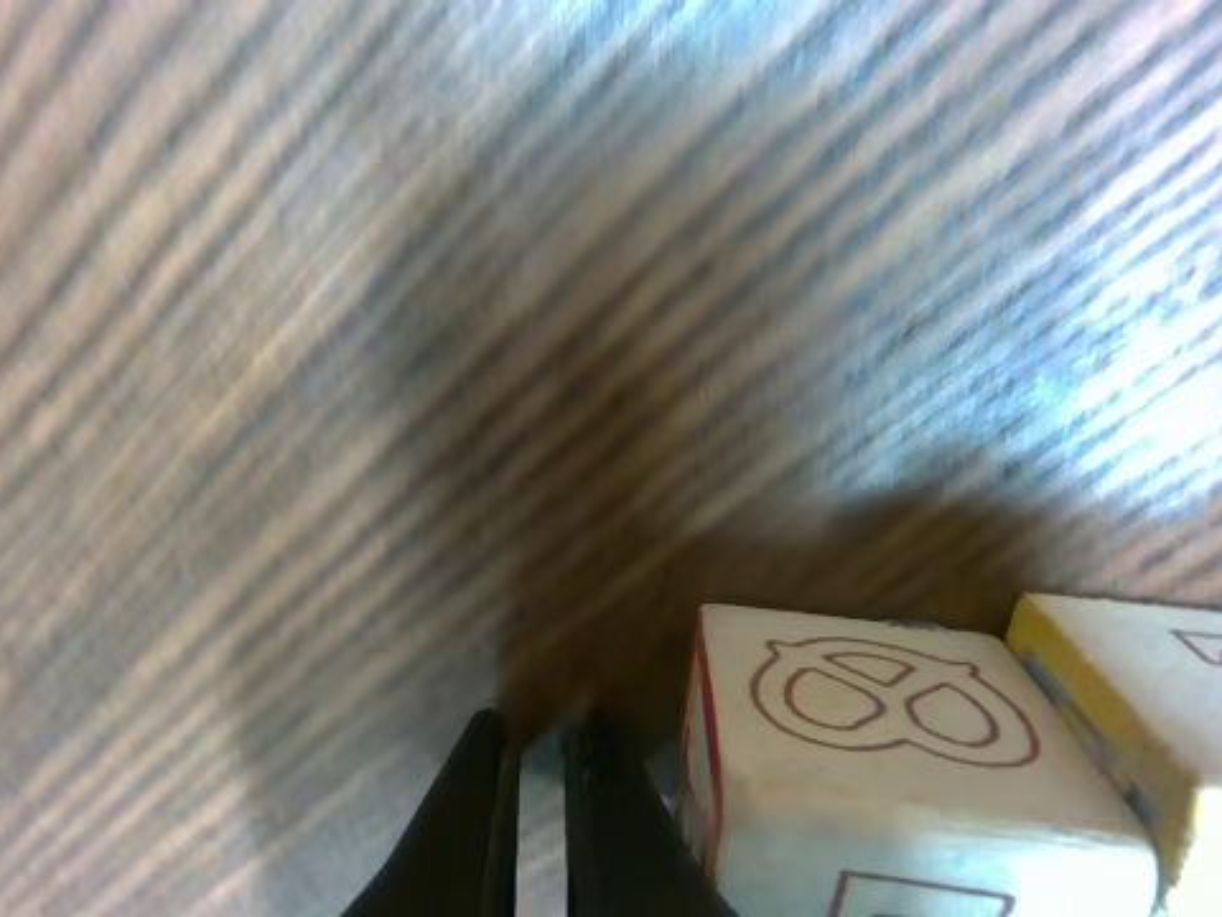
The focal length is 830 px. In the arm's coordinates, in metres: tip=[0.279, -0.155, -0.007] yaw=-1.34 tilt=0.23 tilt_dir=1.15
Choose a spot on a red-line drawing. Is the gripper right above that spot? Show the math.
Red-line drawing: pixel (897, 676)
Spot straight below the gripper: (531, 738)
Error right in the image ~ 0.036 m
Error up in the image ~ 0.021 m
Image right, in the arm's axes = (cos(yaw), sin(yaw)) = (cos(-1.34), sin(-1.34)) = (0.229, -0.973)
Image up, in the arm's axes = (-sin(yaw), cos(yaw)) = (0.973, 0.229)
Move = error right * image right + error up * image up = 0.036 * (0.229, -0.973) + 0.021 * (0.973, 0.229) = (0.029, -0.030) m
New position = tip + move = (0.279, -0.155) + (0.029, -0.030) = (0.308, -0.185) m
Length of the move = sqrt(0.029**2 + (-0.030)**2) = 0.042 m
Lined up (within 0.02 m)? 0.042 >= 0.02, so no
